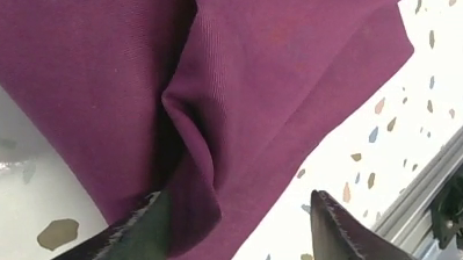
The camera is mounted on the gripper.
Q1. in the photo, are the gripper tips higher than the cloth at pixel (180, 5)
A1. No

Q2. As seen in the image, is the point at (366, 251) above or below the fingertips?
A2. Below

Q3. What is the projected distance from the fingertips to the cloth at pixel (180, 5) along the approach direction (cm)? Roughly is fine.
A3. Approx. 6 cm

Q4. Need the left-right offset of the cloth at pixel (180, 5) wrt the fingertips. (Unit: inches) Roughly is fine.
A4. Left: 1 in

